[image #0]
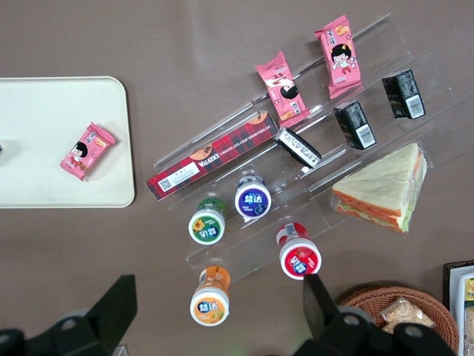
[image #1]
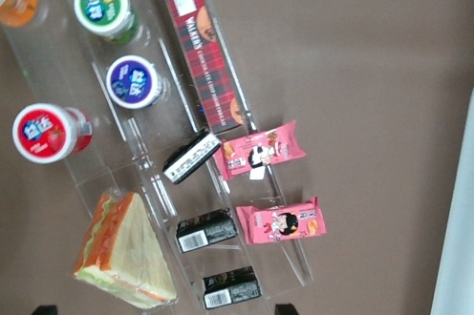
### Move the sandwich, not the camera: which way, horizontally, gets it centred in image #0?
Left.

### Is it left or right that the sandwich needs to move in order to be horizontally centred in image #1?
Right.

